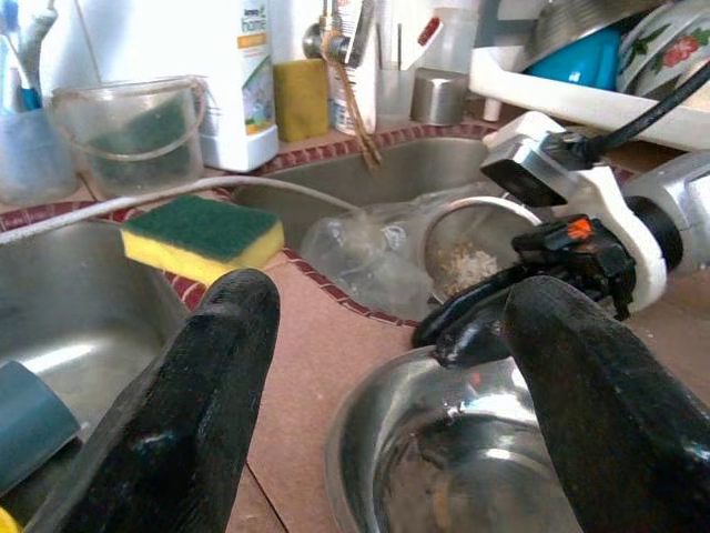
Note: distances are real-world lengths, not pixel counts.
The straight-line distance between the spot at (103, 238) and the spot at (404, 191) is 394 millimeters.
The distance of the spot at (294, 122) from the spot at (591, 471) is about 528 millimeters.
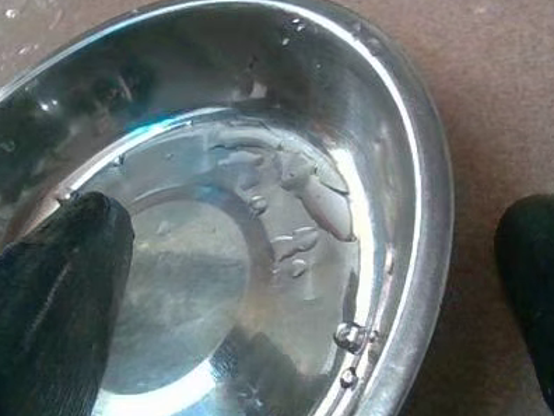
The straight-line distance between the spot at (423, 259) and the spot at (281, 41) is 72 millimeters.
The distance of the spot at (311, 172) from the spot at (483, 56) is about 49 millimeters.
